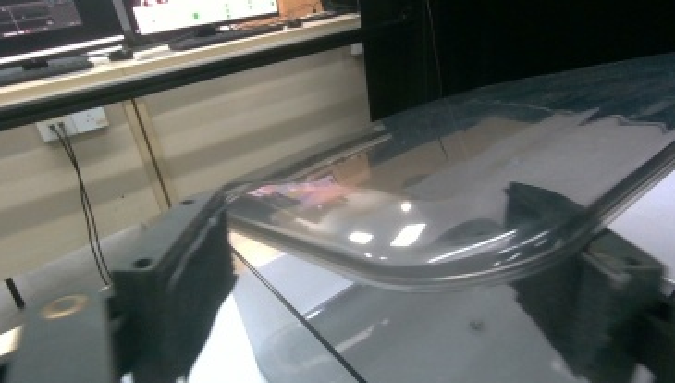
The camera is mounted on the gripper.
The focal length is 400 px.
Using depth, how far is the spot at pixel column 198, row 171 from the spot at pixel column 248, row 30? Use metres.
about 0.605m
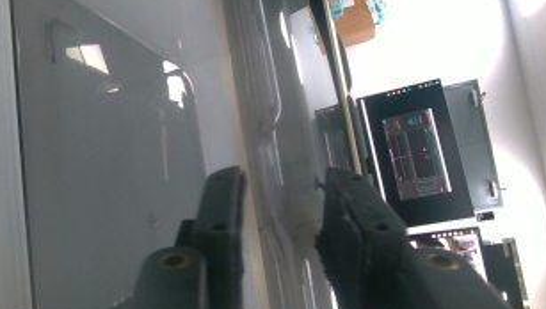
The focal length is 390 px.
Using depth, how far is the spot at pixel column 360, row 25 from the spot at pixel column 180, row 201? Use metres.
about 3.825m
